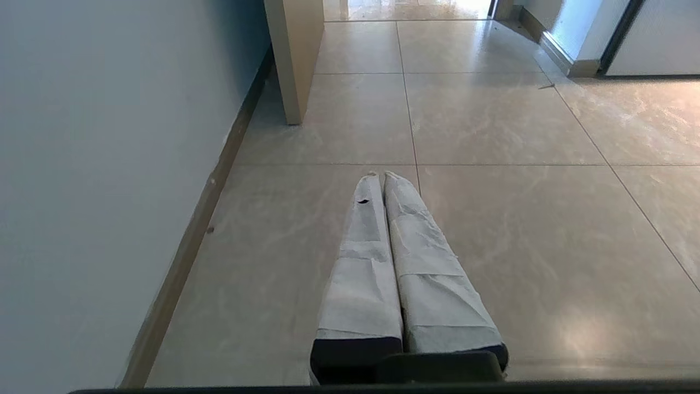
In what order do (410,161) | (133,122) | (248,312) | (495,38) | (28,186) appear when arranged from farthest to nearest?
(495,38)
(410,161)
(248,312)
(133,122)
(28,186)

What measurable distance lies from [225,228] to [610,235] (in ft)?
3.317

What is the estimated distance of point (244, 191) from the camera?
1063mm

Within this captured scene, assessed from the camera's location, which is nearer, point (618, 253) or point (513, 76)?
point (618, 253)

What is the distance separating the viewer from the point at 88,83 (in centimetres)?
55.7

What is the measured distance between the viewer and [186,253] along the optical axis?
855 millimetres

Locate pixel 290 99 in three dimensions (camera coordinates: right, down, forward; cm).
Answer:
(-20.0, -35.4, 121.9)

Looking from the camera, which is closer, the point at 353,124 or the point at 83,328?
the point at 83,328

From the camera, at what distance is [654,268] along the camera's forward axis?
84.9cm

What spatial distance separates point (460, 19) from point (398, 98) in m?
0.922

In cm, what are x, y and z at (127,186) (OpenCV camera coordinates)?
(-40.6, -3.1, 65.4)

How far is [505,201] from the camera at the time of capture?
101.5 cm

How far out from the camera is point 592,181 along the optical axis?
1.058m

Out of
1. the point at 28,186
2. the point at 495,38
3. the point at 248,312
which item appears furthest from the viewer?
the point at 495,38

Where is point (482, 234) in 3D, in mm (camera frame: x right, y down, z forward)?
(346, 81, 935)

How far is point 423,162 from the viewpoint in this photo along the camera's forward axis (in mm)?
1139

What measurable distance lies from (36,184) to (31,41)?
0.185m

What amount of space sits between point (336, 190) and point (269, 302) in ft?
1.278

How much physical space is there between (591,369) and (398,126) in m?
0.891

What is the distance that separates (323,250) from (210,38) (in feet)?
2.260

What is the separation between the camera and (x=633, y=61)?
140.5cm

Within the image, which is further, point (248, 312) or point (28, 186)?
point (248, 312)

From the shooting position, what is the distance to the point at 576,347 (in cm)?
72.6
